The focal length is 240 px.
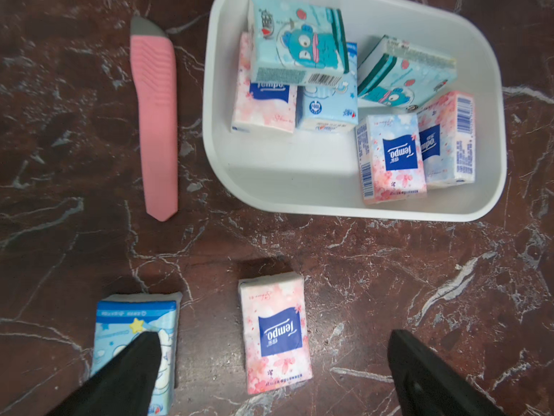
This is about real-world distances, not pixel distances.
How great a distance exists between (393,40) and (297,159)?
0.395 feet

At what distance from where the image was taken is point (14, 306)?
0.174 m

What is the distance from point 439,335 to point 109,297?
12.06 inches

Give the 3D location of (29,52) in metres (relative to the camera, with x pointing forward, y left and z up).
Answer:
(0.188, 0.197, 0.116)

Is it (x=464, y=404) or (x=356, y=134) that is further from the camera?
(x=356, y=134)

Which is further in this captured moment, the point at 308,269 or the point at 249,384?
the point at 308,269

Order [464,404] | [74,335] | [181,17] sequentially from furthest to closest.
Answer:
[181,17] → [74,335] → [464,404]

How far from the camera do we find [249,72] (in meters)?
0.194

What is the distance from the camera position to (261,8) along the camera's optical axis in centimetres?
17.1

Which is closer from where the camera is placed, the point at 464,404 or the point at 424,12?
the point at 464,404

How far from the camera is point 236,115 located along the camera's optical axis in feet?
0.624

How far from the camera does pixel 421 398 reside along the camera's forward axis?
0.080 meters

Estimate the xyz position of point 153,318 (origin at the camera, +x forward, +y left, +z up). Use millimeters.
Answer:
(169, 86, -72)

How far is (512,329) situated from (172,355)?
353 mm

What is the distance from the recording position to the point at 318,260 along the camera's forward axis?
23.0 cm

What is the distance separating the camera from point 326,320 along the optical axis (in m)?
0.227

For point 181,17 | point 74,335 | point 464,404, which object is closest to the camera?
point 464,404

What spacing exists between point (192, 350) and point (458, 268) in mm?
277

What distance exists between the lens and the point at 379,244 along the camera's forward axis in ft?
0.806

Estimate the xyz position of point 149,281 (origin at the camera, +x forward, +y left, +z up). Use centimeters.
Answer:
(19.6, 10.3, -5.6)

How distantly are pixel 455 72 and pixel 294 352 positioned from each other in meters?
0.259

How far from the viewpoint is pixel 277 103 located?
19.7cm

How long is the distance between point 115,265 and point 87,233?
3.2 cm
